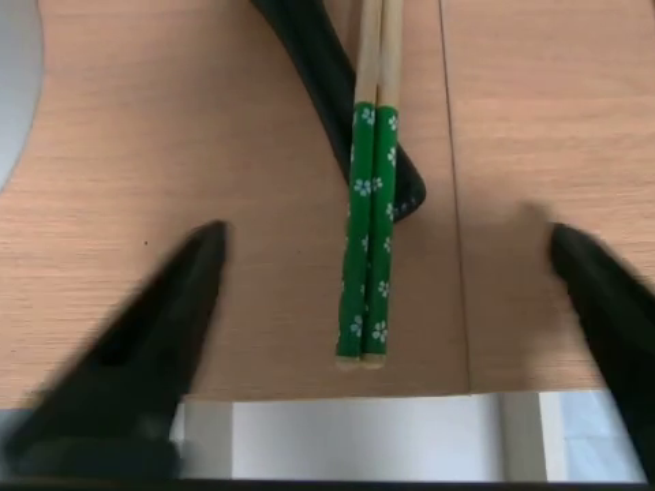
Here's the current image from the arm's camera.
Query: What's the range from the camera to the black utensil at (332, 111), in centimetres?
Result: 13.5 centimetres.
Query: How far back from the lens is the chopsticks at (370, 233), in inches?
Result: 4.9 inches.
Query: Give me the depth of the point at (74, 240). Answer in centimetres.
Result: 15.2 centimetres.
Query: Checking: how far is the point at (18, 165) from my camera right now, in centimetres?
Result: 15.6 centimetres.
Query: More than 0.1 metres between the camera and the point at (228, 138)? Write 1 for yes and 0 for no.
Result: 1
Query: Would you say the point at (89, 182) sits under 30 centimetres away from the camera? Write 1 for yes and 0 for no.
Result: 1
